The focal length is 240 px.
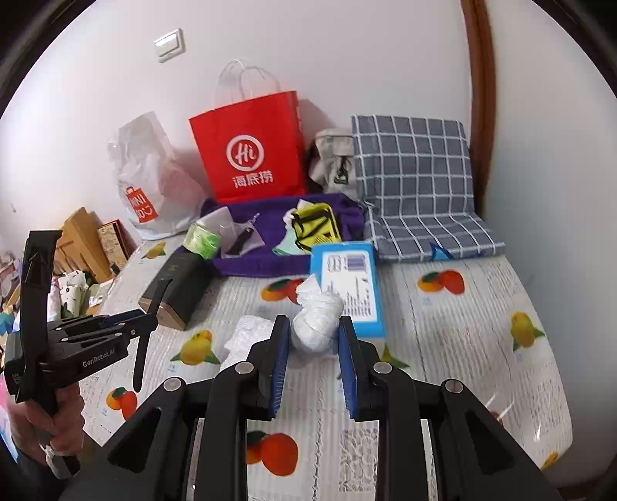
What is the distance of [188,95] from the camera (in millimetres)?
454

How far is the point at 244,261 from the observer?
1.265ft

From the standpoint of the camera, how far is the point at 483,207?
1.865 feet

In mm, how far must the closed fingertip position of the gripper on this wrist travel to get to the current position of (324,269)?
186

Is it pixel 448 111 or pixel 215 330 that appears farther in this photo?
pixel 448 111

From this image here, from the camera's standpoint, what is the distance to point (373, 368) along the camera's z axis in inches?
2.86

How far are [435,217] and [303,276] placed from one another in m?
0.302

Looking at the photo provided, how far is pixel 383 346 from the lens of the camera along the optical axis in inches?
9.79

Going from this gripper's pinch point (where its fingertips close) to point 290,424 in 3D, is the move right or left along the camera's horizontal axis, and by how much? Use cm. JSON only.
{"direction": "left", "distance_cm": 2.7}

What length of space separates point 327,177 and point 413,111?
301 millimetres

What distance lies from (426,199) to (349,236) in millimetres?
200

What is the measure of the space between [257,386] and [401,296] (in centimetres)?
30.3

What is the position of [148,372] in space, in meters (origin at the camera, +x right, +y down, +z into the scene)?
(-0.256, 0.171, 0.274)

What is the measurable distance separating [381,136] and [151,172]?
1.611 feet

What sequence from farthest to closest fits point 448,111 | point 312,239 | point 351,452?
point 448,111 > point 312,239 > point 351,452

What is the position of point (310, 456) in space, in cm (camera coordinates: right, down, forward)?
(-0.4, 20.6, 19.0)

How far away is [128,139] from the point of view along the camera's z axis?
339 mm

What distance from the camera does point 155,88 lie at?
0.421m

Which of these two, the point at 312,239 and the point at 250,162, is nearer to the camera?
the point at 312,239

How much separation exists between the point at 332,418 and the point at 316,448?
40 millimetres

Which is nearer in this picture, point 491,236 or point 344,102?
point 491,236

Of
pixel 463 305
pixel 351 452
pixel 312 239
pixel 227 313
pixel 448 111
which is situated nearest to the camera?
pixel 351 452

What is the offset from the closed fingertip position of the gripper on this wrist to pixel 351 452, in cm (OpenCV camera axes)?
(3.9, 16.3, 5.9)

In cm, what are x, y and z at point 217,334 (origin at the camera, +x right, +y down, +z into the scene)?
(-14.3, 10.8, 32.4)

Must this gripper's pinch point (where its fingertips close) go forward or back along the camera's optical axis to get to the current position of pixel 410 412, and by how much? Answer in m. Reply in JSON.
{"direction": "back", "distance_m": 0.078}

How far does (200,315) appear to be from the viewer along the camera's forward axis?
354mm

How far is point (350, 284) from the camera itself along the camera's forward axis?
0.288 m
